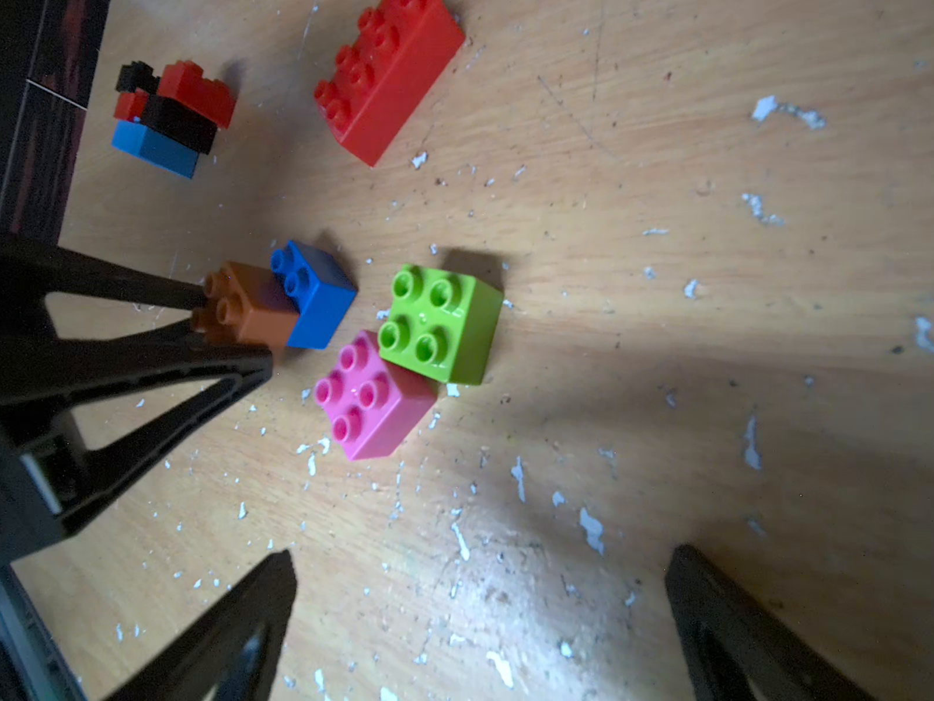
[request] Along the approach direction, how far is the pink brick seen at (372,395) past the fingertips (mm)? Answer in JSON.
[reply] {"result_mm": 49}
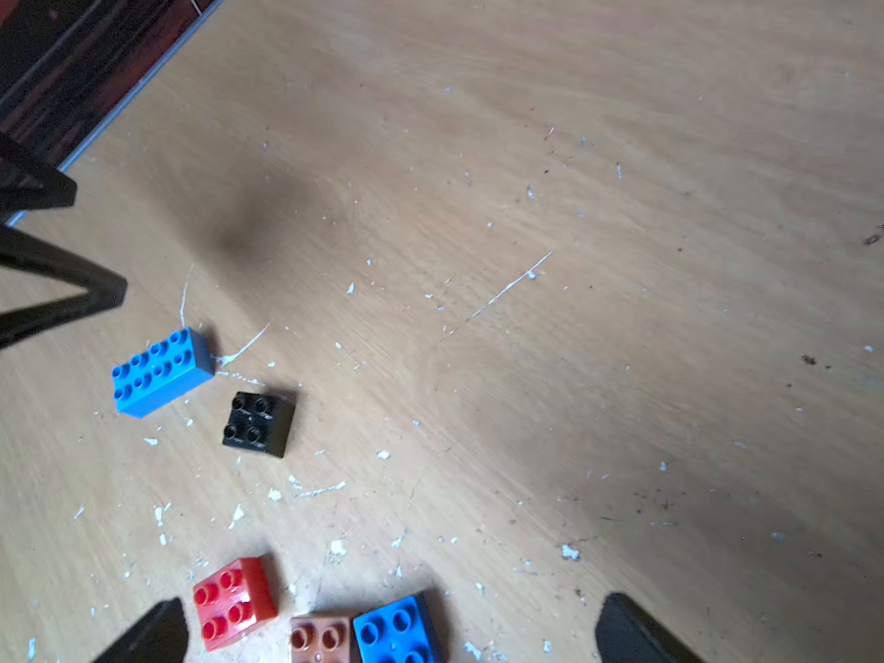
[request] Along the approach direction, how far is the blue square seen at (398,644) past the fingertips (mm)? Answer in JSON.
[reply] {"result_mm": 60}
